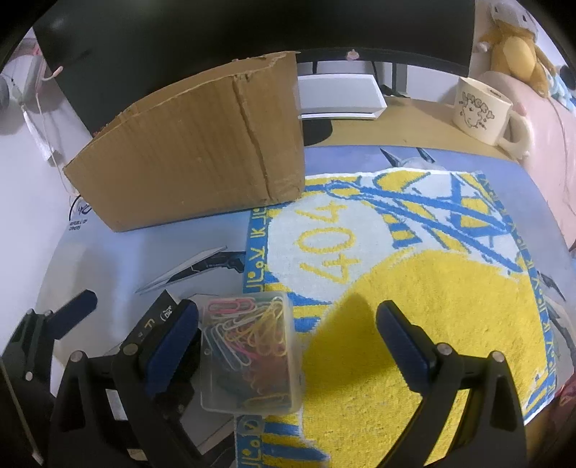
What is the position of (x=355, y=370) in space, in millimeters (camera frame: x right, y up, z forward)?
(38, -73, 104)

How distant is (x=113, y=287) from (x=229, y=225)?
138 millimetres

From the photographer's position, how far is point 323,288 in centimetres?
13.7

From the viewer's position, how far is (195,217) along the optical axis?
0.612 feet

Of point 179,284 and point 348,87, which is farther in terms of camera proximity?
point 348,87

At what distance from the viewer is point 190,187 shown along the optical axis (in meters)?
0.15

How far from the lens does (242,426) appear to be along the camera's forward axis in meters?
0.09

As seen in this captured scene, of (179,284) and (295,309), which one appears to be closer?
(295,309)

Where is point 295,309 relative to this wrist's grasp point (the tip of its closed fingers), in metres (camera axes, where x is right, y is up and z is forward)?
(0.004, -0.006, 0.003)

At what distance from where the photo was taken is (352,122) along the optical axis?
0.26 metres

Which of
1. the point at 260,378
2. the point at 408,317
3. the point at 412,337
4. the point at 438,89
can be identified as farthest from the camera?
the point at 438,89

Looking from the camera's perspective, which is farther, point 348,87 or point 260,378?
point 348,87

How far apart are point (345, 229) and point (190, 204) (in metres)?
0.12

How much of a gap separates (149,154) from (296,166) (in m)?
0.10

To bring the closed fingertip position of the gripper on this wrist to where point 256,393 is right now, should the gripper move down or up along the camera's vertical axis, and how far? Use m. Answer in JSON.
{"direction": "down", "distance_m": 0.039}

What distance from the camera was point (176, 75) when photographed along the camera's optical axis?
20.0 cm

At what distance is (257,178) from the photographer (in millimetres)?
147

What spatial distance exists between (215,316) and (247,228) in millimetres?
81

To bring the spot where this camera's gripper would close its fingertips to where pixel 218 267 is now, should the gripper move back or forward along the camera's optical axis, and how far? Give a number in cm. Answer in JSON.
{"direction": "forward", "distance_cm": 3.2}

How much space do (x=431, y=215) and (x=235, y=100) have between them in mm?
162

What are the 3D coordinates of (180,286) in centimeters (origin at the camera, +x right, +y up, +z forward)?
(-8.3, -3.7, 15.7)

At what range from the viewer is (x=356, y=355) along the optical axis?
0.357ft

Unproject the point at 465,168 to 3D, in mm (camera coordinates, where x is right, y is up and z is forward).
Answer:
(198, 79, 178)

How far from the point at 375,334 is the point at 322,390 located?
0.146 ft

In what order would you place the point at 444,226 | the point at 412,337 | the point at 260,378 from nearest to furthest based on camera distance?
the point at 412,337, the point at 260,378, the point at 444,226

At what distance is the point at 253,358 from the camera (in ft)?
0.33

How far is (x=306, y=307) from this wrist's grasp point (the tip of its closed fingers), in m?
0.01
